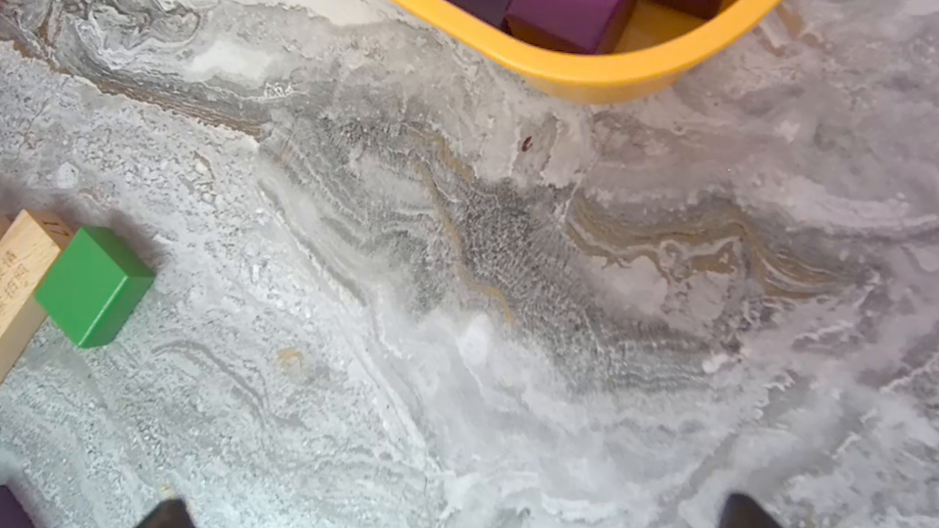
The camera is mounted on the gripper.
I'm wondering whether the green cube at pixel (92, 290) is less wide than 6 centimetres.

yes

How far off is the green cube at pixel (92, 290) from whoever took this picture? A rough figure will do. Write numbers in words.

twenty-two centimetres

